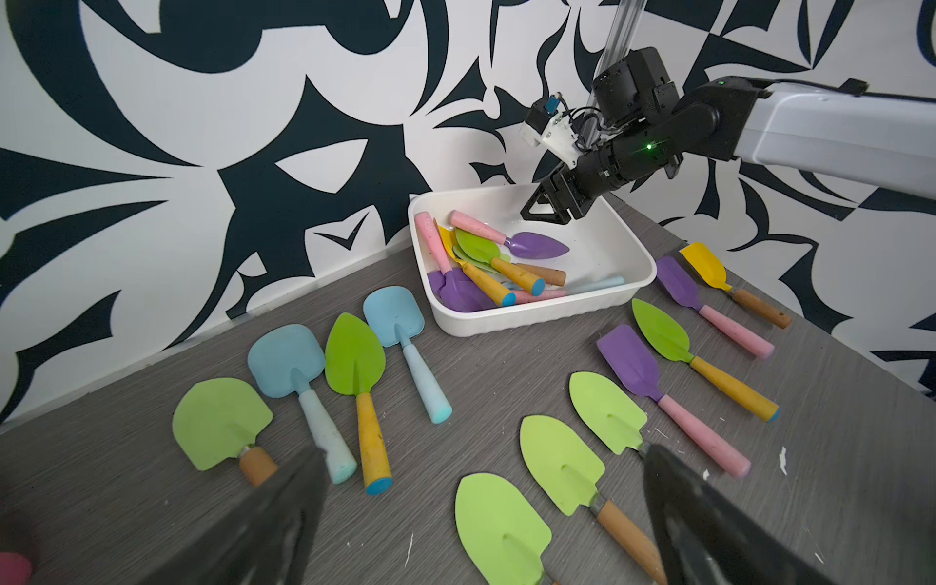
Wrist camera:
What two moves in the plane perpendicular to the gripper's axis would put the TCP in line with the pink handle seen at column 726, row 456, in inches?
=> You'd move 11.0 in right and 9.6 in down.
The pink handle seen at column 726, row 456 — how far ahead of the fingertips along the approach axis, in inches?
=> That'd be 7.2 in.
